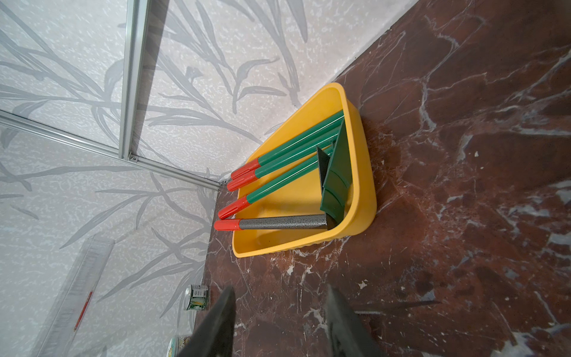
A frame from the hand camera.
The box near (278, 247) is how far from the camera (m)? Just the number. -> 0.331
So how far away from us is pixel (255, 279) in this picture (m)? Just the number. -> 0.488
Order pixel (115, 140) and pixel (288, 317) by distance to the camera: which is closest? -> pixel (288, 317)
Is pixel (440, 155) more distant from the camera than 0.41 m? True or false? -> false
